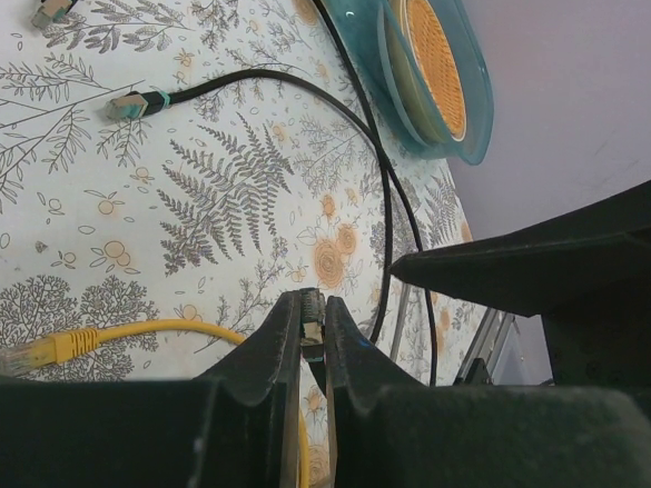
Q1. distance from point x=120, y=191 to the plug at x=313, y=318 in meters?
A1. 0.173 meters

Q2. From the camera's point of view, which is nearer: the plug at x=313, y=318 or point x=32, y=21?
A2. The plug at x=313, y=318

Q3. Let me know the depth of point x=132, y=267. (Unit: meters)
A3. 0.248 meters

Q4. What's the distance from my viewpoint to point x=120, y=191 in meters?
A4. 0.251 meters

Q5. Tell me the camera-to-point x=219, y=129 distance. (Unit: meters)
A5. 0.321 meters

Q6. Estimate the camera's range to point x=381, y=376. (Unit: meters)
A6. 0.079 meters

